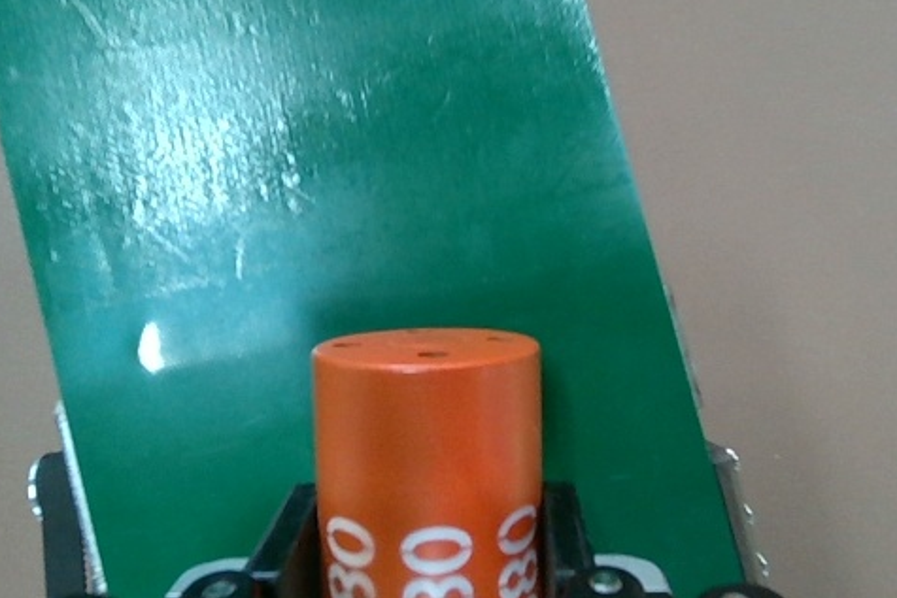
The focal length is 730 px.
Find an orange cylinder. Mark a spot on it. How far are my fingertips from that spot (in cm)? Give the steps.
Where the fingertips would meet: at (434, 522), depth ≈ 16.4 cm
Orange cylinder: at (425, 412), depth ≈ 12.2 cm
Forward = object depth − fingertip depth = 12.2 − 16.4 = -4.2 cm
Right of the fingertips ≈ 0.1 cm
Down from the fingertips ≈ -3.4 cm
Straight-line distance = √(forward² + right² + down²) = √((-4.2)² + 0.1² + (-3.4)²) = 5.4 cm
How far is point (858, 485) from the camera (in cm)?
25.9
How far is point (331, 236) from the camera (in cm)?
18.0
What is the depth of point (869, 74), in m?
0.273
